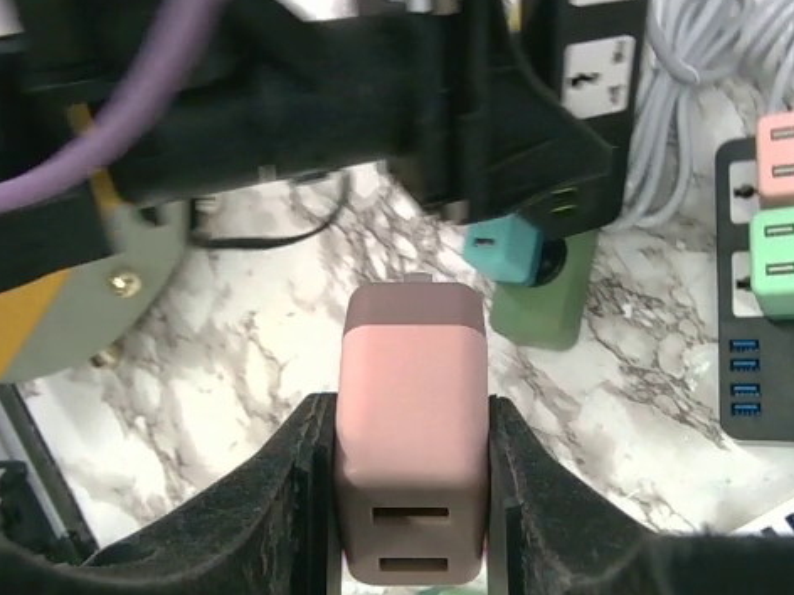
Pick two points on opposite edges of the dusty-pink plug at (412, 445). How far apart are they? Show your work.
True size ≈ 5.7 cm
Edges: (412, 281), (412, 585)
Size in pixels = 585 - 281 = 304 px
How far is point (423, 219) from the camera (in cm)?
49.9
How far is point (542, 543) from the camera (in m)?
0.074
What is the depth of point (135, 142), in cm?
24.3
